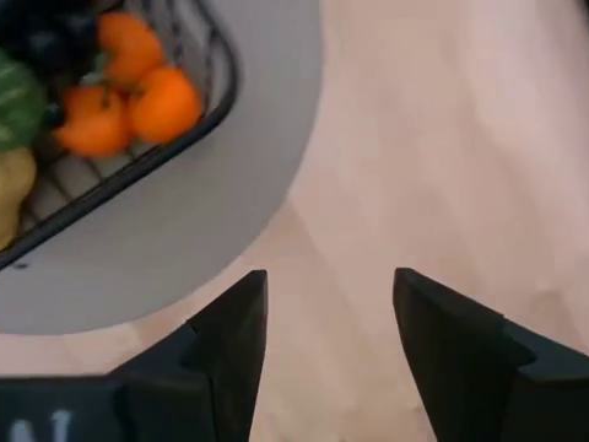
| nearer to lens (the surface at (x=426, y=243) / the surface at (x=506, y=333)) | The surface at (x=506, y=333) |
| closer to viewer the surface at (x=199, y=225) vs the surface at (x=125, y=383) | The surface at (x=125, y=383) |
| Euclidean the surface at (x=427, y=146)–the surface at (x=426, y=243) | 69 millimetres |
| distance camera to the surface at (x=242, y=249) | 273 millimetres |
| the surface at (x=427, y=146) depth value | 272 millimetres |
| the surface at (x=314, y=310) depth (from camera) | 284 millimetres |
